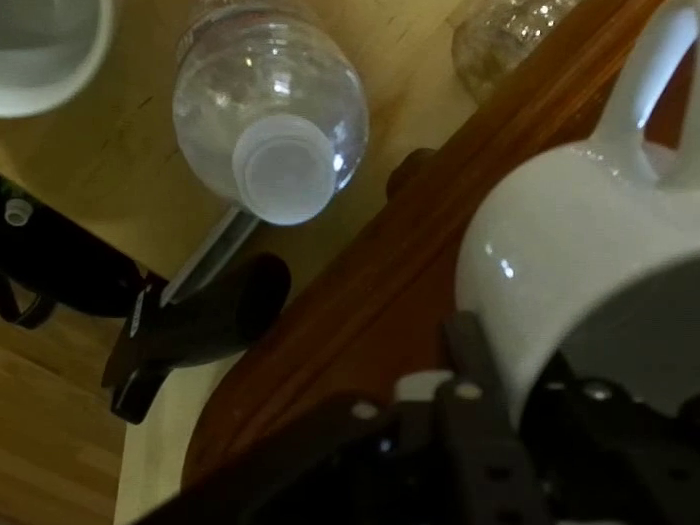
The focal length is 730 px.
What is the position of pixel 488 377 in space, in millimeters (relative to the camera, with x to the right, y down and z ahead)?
(26, 21, 135)

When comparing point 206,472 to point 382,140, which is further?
point 382,140

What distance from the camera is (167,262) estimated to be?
0.418m

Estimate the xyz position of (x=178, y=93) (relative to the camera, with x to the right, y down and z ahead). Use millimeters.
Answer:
(-53, -52, 228)

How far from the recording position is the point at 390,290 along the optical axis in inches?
10.89

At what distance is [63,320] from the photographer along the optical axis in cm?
135.7

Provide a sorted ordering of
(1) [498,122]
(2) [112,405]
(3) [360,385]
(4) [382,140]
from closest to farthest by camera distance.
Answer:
1. (1) [498,122]
2. (3) [360,385]
3. (2) [112,405]
4. (4) [382,140]

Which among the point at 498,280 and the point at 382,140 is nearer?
the point at 498,280

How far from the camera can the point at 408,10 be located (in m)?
0.375

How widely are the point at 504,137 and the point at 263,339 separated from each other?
5.03 inches

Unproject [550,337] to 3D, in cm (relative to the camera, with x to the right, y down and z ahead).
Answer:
(3.6, 1.4, 13.2)

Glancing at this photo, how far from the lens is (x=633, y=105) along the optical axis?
0.171 m

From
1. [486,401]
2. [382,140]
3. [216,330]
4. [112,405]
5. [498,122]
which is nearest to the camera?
[486,401]

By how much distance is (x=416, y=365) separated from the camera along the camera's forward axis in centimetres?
28.7

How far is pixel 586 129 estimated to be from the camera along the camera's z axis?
256 mm

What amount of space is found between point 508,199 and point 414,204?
10.3 centimetres

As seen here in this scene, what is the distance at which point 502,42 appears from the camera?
0.384 meters

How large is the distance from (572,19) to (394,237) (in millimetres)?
101

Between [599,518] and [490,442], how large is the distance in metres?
0.019

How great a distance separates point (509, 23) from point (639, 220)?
0.269 metres

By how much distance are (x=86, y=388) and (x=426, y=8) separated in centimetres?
125.9

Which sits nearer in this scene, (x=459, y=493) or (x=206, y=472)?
(x=459, y=493)

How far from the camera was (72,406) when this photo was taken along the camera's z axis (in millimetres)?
1458
